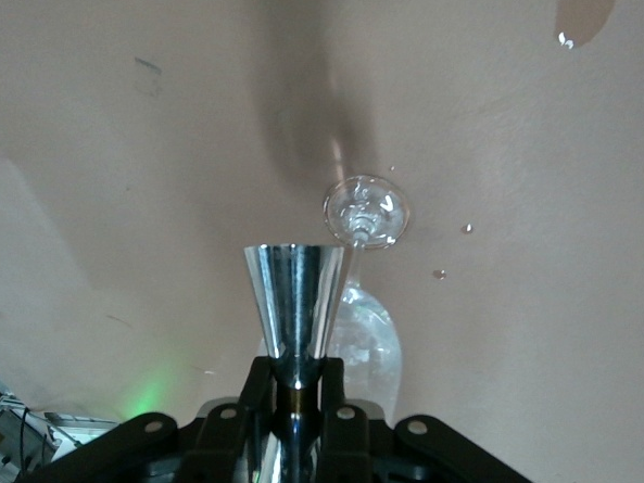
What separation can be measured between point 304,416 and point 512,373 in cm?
34.2

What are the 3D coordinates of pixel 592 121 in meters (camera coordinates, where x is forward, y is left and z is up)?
(0.256, -0.166, 0.074)

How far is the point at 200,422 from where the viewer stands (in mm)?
123

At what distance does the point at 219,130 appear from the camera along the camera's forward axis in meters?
0.317

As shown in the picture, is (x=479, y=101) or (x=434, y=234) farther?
(x=434, y=234)

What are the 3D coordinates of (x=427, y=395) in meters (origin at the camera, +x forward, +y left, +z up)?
(0.470, -0.118, -0.173)

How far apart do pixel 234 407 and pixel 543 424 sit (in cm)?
45.8

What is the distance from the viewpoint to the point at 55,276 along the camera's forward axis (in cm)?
47.9

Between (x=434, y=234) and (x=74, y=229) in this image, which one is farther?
(x=74, y=229)

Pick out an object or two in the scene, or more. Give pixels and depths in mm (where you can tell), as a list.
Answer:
- jigger (295, 301): 139 mm
- glass (366, 333)

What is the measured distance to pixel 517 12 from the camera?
0.753ft

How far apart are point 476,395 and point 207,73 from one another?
40.7 centimetres

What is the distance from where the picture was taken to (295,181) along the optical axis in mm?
331

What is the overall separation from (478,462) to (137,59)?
1.035 feet

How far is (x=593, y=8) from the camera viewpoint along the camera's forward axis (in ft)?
0.726

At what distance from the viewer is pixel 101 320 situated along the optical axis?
52.0 cm

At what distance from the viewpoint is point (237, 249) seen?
0.392 metres

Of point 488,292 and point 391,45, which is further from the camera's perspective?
point 488,292
